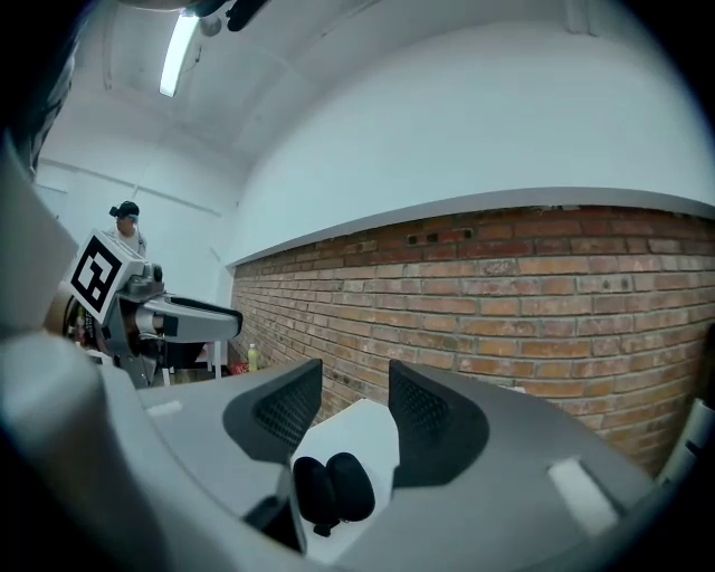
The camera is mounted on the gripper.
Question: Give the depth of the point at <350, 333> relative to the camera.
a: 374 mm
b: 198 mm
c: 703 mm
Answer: c: 703 mm

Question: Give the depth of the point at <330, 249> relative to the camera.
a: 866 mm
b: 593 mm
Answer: a: 866 mm

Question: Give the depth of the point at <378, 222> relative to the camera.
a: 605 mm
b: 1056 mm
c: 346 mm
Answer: a: 605 mm

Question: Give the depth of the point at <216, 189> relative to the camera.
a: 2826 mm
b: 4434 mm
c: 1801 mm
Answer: c: 1801 mm

